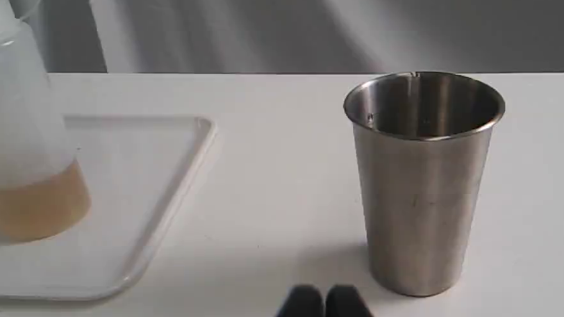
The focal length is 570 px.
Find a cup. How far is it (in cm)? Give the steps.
Location: (423, 115)
Endpoints: (377, 280), (433, 71)
Size in pixels = √((433 - 377)² + (280 - 71)²) = 216 px
Actual size ≈ 14.0 cm
Distance from the camera = focal length · actual size / size in pixels = 570 · 14.0 / 216 = 36.9 cm
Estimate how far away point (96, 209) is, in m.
0.471
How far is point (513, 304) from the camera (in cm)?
37.2
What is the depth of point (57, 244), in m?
0.433
